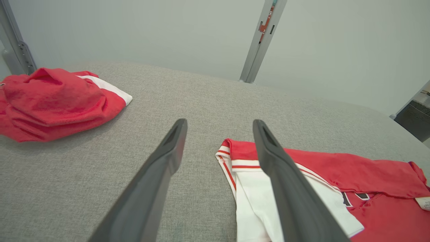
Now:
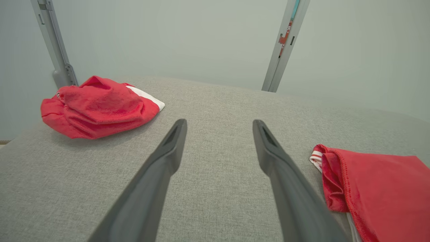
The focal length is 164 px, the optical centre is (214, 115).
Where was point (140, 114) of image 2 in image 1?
[101, 111]
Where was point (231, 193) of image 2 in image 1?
[201, 196]
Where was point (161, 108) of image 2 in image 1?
[128, 102]
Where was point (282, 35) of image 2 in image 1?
[262, 22]
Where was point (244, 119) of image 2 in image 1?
[219, 114]
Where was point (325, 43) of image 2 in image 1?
[303, 34]
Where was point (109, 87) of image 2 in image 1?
[60, 82]
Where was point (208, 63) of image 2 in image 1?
[185, 48]
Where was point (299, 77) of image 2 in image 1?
[277, 67]
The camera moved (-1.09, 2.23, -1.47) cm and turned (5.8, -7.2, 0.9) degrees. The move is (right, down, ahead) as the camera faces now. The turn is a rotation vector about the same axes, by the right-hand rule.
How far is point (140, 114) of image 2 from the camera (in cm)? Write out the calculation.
Same point in image 1: (101, 111)
Lens distortion: small
Corrected for the turn = (101, 111) rotated by (-5.8, 7.2, -0.9) degrees = (129, 129)
Disparity in y = 129 − 114 = 15 px
Pixels from centre = 129 − 115 = 14 px
Depth = (focal length × move down − pixels from centre × move ahead) / disparity = (164 × 2.23 − 14 × (-1.47)) / 15 = (365.72 − (-20.58)) / 15 = 386.3 / 15 = 25.8 cm
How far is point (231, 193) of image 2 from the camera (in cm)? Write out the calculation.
Same point in image 1: (201, 196)
Lens distortion: small
Corrected for the turn = (201, 196) rotated by (-5.8, 7.2, -0.9) degrees = (223, 218)
Disparity in y = 218 − 193 = 25 px
Pixels from centre = 218 − 115 = 103 px
Depth = (focal length × move down − pixels from centre × move ahead) / disparity = (164 × 2.23 − 103 × (-1.47)) / 25 = (365.72 − (-151.41)) / 25 = 517.13 / 25 = 20.7 cm
